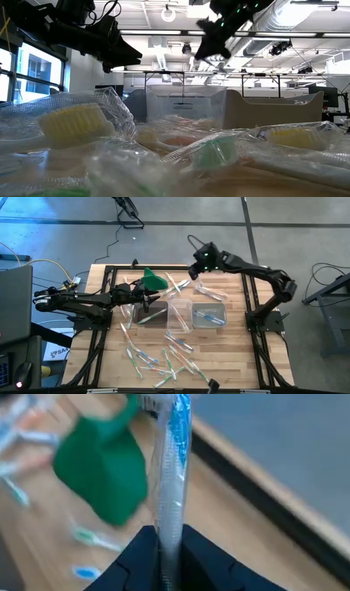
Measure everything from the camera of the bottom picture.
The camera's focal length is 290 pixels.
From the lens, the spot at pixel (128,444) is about 396 millimeters away.
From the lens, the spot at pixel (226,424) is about 1506 millimeters away.
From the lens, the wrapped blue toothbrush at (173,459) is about 90 millimeters away.
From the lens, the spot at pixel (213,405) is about 1573 millimeters away.
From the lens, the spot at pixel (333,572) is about 306 millimeters away.
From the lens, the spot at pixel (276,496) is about 340 millimeters away.
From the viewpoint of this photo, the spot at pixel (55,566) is 342 millimeters away.
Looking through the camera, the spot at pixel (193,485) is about 373 millimeters away.
